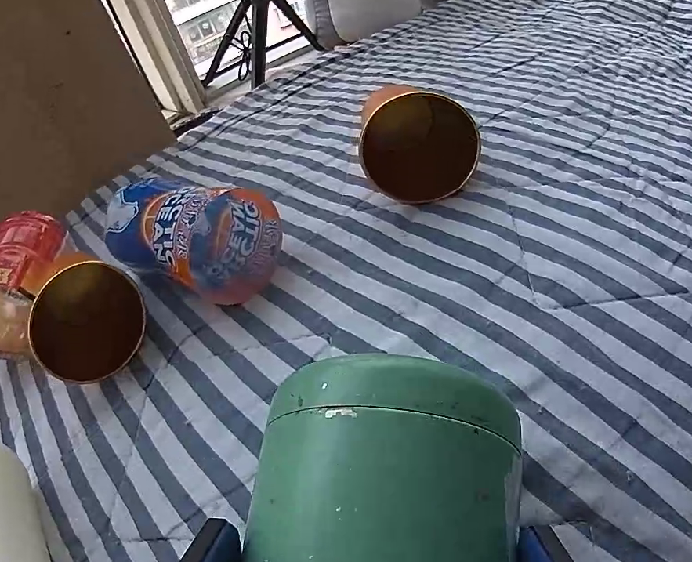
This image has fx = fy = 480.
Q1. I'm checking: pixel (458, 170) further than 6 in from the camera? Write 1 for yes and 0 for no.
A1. 1

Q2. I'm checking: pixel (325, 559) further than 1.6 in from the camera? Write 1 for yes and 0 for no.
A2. 1

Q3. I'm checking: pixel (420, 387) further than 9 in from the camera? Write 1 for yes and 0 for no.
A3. 0

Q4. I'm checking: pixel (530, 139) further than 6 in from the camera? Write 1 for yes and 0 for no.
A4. 1

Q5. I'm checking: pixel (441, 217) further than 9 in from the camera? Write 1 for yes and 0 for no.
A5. 1

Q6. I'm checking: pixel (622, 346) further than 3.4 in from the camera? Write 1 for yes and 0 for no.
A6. 1

